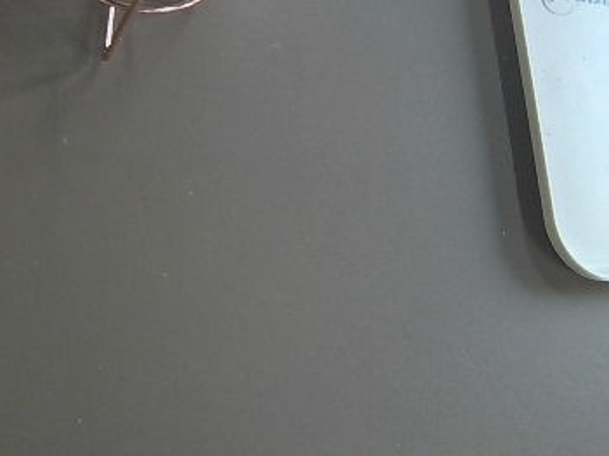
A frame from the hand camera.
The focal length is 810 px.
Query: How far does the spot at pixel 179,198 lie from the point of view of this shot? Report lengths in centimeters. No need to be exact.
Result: Seen from the camera, the spot at pixel 179,198 lies at a depth of 36cm.
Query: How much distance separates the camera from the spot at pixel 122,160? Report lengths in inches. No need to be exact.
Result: The spot at pixel 122,160 lies at roughly 14in from the camera.
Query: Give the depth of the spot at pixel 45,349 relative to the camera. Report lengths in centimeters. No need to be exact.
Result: Relative to the camera, the spot at pixel 45,349 sits at a depth of 33cm.
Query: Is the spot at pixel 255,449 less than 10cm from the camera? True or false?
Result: false
